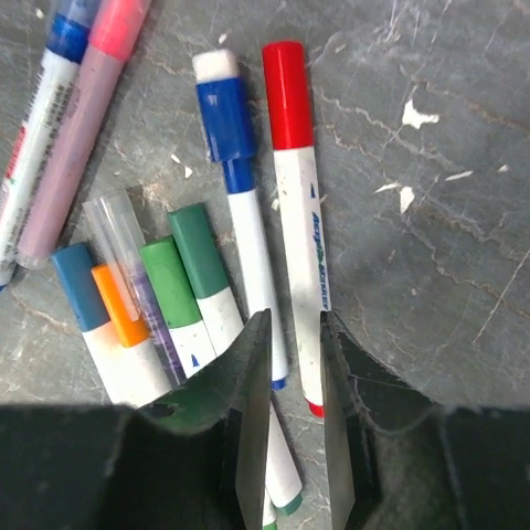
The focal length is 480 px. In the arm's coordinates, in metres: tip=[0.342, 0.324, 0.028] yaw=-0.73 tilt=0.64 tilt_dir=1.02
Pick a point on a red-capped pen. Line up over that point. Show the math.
Red-capped pen: pixel (286, 93)
Where the gripper would land: (300, 308)
Error right in the image ≈ -0.004 m
Error up in the image ≈ 0.068 m
Image right, in the arm's axes = (cos(yaw), sin(yaw)) = (cos(-0.73), sin(-0.73)) = (0.745, -0.667)
Image up, in the arm's axes = (-sin(yaw), cos(yaw)) = (0.667, 0.745)
Move = error right · image right + error up · image up = -0.004 · (0.745, -0.667) + 0.068 · (0.667, 0.745) = (0.042, 0.053) m
Target = tip + move = (0.342, 0.324) + (0.042, 0.053) = (0.384, 0.377) m
Length of the move = √(0.042² + 0.053²) = 0.068 m
Lined up before moving (within 0.02 m)? 0.068 ≥ 0.02, so no
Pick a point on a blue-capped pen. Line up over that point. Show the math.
Blue-capped pen: pixel (220, 105)
Where the gripper would land: (300, 308)
Error right in the image ≈ -0.024 m
Error up in the image ≈ 0.064 m
Image right, in the arm's axes = (cos(yaw), sin(yaw)) = (cos(-0.73), sin(-0.73)) = (0.745, -0.667)
Image up, in the arm's axes = (-sin(yaw), cos(yaw)) = (0.667, 0.745)
Move = error right · image right + error up · image up = -0.024 · (0.745, -0.667) + 0.064 · (0.667, 0.745) = (0.025, 0.064) m
Target = tip + move = (0.342, 0.324) + (0.025, 0.064) = (0.367, 0.388) m
Length of the move = √(0.025² + 0.064²) = 0.069 m
Lined up before moving (within 0.02 m)? 0.069 ≥ 0.02, so no
